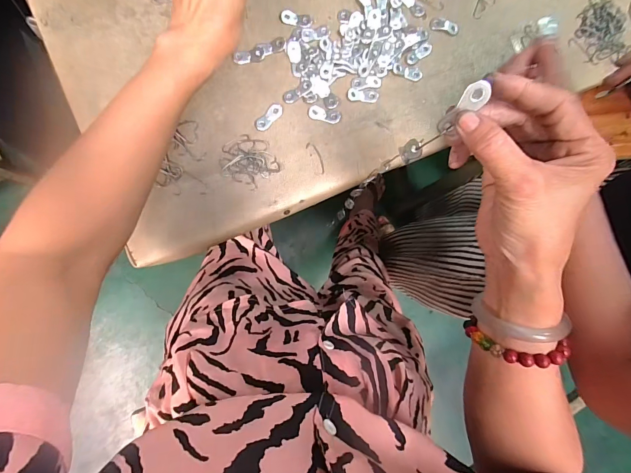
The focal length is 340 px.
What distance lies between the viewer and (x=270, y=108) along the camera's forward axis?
405 millimetres

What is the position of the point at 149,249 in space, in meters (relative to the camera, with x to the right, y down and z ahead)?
(-0.185, 0.014, 0.379)

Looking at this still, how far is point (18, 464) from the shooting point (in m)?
0.133

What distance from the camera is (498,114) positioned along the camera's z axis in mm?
211

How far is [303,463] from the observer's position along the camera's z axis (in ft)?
0.737

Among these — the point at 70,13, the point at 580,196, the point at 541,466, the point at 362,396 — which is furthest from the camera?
the point at 70,13

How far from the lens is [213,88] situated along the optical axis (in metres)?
0.398

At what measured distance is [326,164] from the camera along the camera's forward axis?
407 millimetres

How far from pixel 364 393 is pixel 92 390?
106.9cm

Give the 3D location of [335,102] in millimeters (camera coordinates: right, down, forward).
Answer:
(24, -160, 413)

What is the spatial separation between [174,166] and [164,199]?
3.9 cm

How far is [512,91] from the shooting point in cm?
19.8

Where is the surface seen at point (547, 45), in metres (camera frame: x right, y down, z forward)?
(0.211, -0.174, 0.318)

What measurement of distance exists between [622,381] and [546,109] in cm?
20.0

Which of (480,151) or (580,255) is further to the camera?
(580,255)

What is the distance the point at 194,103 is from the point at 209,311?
24.9 centimetres

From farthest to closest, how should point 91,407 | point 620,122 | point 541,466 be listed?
point 91,407 > point 620,122 > point 541,466

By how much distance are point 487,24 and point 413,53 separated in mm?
110

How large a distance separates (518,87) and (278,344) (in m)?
0.308

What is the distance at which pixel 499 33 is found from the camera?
44.6 centimetres

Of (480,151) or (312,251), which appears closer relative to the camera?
(480,151)

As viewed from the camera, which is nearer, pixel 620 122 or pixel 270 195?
pixel 270 195

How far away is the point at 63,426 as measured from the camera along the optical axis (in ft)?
0.528
